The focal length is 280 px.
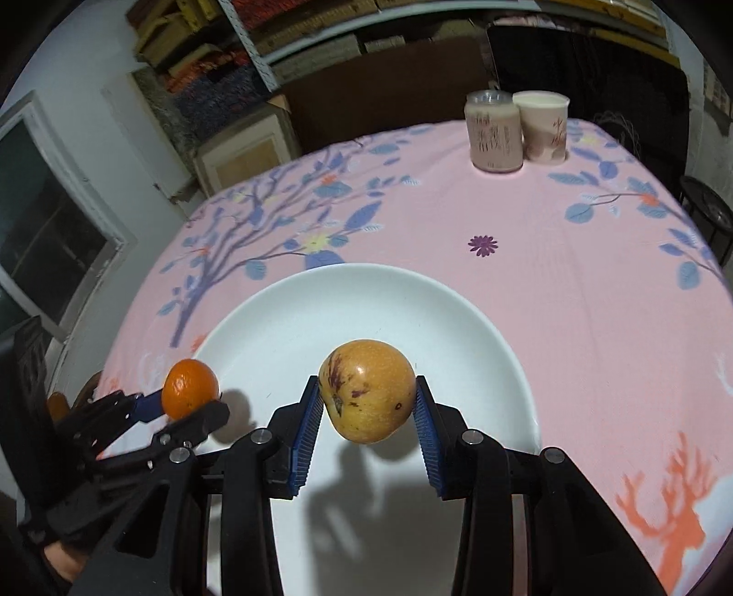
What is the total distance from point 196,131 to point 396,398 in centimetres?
178.6

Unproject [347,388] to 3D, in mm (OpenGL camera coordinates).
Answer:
(-8, -29, -106)

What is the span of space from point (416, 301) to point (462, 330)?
0.125 feet

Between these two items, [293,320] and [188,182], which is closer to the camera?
[293,320]

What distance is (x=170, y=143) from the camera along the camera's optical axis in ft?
3.434

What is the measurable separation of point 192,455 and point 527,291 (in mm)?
219

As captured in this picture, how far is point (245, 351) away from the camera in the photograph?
0.720 ft

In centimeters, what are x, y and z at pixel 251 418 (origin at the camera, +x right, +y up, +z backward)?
(-9.0, -8.1, -19.2)

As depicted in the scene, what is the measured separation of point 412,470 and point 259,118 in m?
1.382

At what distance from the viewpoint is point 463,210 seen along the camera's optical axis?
0.258m

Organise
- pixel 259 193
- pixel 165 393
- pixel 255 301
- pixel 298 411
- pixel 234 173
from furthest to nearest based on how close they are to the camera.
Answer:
pixel 234 173, pixel 259 193, pixel 255 301, pixel 165 393, pixel 298 411

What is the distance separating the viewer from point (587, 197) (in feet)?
0.693

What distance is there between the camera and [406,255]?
247 mm

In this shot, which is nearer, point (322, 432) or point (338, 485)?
point (338, 485)

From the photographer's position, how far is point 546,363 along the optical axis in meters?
0.154

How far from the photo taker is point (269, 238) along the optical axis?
34.4cm

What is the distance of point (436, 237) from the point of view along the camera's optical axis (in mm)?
248

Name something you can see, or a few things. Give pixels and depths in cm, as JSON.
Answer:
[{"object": "plate", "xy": [320, 303], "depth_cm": 21.8}, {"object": "orange", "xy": [189, 389], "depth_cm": 14.4}]
